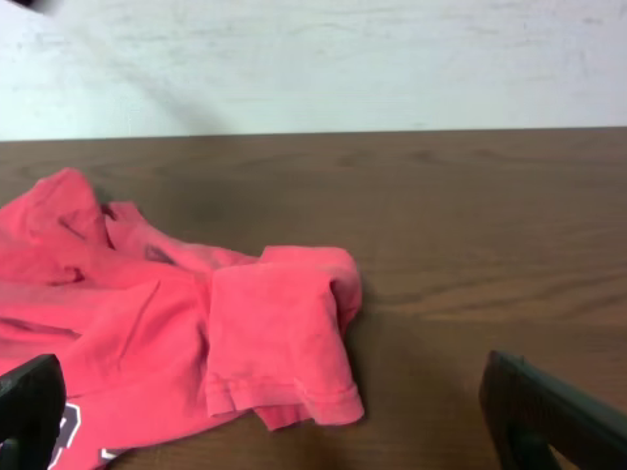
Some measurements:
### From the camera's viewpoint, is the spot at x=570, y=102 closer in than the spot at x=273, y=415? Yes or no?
no

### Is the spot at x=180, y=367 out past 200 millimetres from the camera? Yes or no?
yes

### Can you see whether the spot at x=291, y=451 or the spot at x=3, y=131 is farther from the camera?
the spot at x=3, y=131

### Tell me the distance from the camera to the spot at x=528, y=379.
85 millimetres

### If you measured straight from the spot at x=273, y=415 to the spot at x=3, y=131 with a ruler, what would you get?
674 millimetres

